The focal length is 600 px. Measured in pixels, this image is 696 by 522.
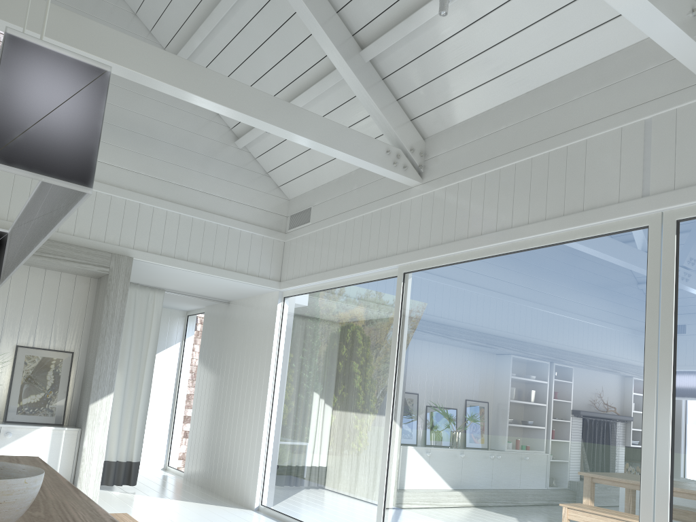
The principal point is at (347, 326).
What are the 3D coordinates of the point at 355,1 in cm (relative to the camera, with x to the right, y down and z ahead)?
(5, -239, 440)

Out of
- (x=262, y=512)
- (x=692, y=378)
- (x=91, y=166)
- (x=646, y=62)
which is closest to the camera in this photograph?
(x=91, y=166)

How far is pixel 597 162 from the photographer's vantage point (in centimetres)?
362

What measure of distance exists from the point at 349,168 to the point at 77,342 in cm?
314

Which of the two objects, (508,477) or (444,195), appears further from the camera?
(444,195)

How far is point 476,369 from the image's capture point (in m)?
4.20

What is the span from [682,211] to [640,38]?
3.68 ft

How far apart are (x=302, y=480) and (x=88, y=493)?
1.95m

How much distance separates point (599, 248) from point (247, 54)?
368 cm

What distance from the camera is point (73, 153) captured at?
1224mm

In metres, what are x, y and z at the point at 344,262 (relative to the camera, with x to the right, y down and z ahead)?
(-0.03, -0.62, 5.73)

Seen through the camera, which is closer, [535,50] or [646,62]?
[646,62]

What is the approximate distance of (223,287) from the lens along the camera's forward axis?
686cm

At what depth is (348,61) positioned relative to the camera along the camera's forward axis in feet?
15.0

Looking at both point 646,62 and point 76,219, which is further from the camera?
point 76,219

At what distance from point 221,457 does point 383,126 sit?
4459 mm

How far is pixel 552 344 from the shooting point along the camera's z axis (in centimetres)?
371

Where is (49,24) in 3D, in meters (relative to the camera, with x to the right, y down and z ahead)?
(-1.68, -1.70, 3.36)

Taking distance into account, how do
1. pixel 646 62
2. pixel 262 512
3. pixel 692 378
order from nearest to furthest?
pixel 692 378
pixel 646 62
pixel 262 512

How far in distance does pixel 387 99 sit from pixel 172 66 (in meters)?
1.75

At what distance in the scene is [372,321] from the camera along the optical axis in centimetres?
535

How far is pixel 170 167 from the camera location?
6082mm

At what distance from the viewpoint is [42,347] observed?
18.5ft
